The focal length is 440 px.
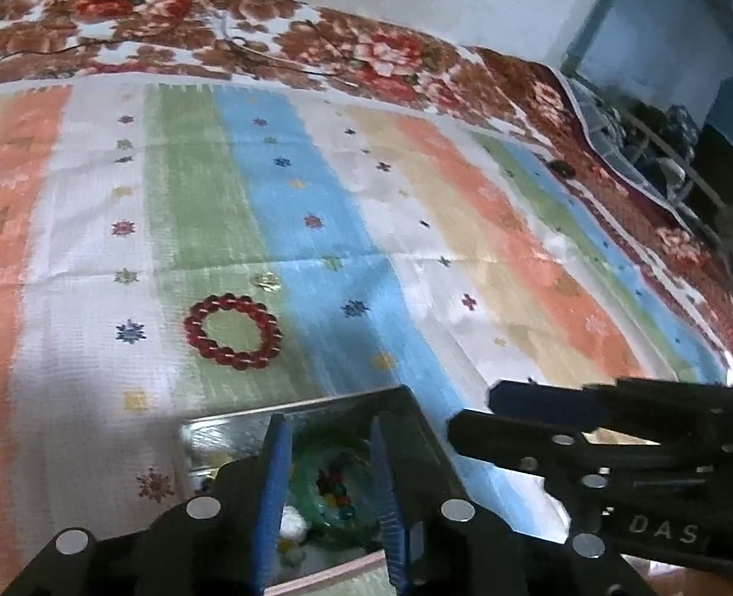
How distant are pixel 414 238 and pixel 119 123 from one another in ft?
1.298

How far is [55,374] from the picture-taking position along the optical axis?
23.2 cm

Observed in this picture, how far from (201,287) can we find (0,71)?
1.978 ft

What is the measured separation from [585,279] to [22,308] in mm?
677

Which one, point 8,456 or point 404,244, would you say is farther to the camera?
point 404,244

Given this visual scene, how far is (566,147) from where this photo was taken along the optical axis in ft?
3.564

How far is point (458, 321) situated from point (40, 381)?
0.365 metres

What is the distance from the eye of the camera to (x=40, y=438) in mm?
199

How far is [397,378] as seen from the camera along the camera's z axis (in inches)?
13.49

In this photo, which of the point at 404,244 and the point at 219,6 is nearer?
the point at 404,244

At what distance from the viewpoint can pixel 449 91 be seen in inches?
38.95

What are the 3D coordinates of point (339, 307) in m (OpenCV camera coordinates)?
(-0.023, 0.008, 0.376)

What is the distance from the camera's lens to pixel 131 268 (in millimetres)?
320

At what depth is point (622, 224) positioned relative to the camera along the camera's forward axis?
876 millimetres

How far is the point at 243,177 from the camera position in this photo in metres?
0.457

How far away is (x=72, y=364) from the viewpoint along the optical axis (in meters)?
0.244

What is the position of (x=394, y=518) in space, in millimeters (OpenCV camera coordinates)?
(6, 43, 77)

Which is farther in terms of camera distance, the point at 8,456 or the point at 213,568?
the point at 8,456

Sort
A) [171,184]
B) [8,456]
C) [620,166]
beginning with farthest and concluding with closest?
[620,166]
[171,184]
[8,456]

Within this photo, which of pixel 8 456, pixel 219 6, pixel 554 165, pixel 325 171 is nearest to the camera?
pixel 8 456

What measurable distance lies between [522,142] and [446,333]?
31.14 inches

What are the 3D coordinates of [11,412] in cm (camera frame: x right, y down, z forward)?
(-22.2, 6.9, 19.9)

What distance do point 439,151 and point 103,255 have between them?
56.5 cm
